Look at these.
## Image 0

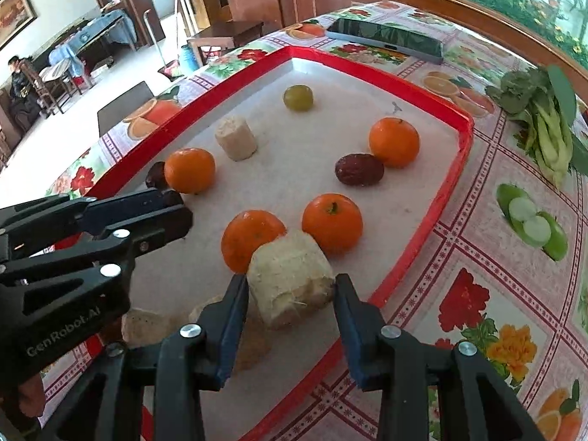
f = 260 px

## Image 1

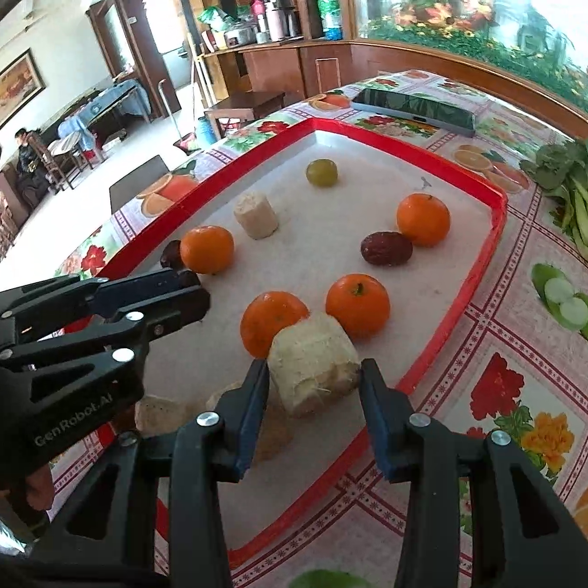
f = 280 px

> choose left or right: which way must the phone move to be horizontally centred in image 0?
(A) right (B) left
(B)
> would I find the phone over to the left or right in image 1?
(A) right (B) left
(A)
